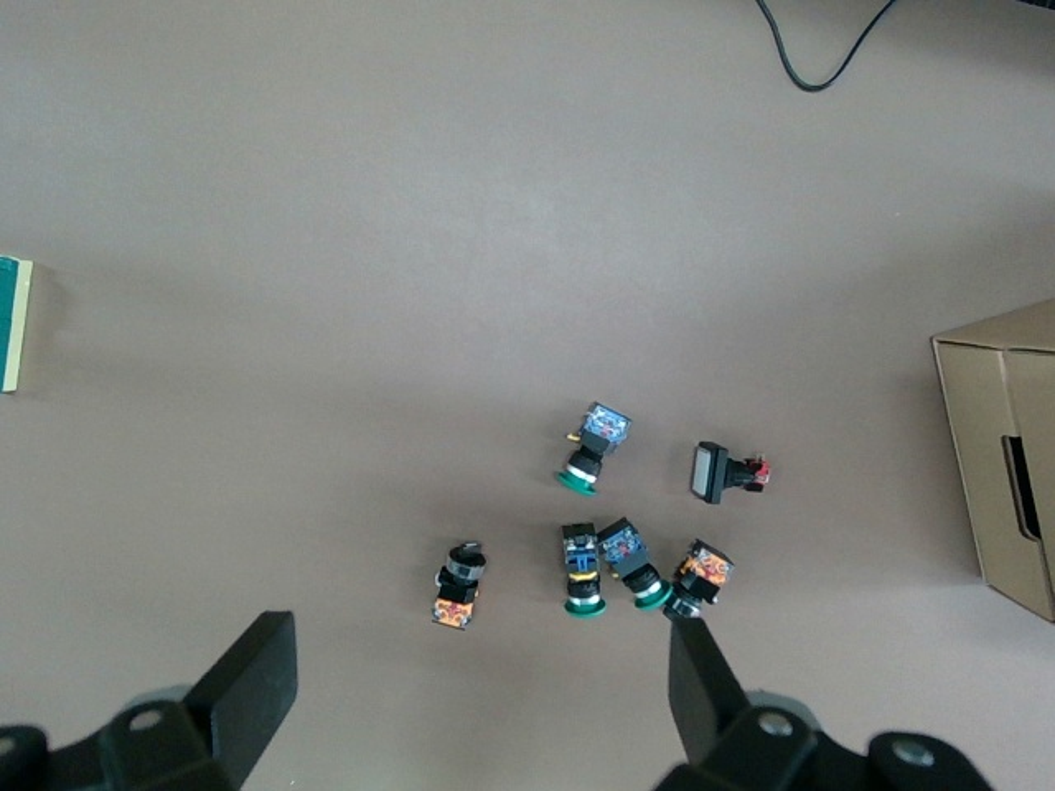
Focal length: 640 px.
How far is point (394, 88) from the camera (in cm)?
54.3
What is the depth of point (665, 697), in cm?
62.4
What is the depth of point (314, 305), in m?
0.570
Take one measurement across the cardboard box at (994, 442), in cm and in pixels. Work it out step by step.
Actual span ≈ 24.7 cm
Edge pixels: (994, 318), (994, 585)
Apparent span = 585 − 318 = 267 px
